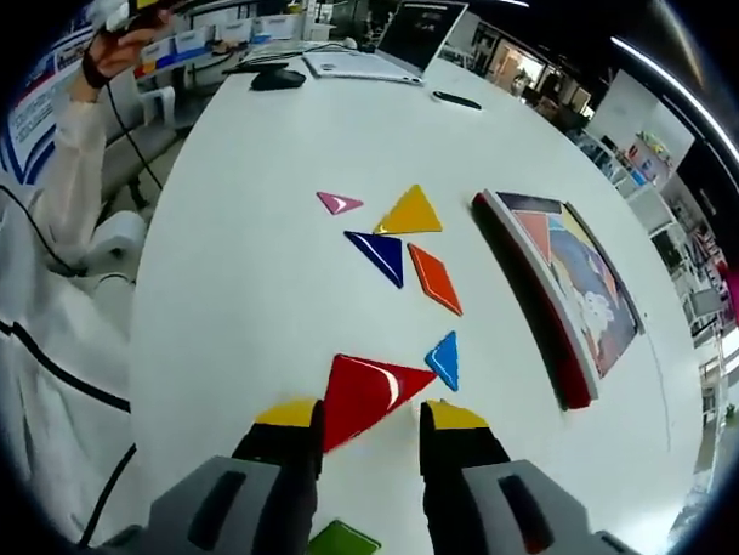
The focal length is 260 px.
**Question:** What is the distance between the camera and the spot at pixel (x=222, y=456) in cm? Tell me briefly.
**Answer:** The spot at pixel (x=222, y=456) has a depth from the camera of 9.2 centimeters.

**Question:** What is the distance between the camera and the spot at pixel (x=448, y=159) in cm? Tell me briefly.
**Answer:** The spot at pixel (x=448, y=159) has a depth from the camera of 26.7 centimeters.

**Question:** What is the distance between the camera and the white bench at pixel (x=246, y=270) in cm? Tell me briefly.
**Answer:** The white bench at pixel (x=246, y=270) has a depth from the camera of 15.2 centimeters.

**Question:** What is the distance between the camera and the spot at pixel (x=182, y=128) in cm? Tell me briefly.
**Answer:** The spot at pixel (x=182, y=128) has a depth from the camera of 143.7 centimeters.

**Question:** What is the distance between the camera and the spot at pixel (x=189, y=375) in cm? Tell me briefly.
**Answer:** The spot at pixel (x=189, y=375) has a depth from the camera of 11.0 centimeters.

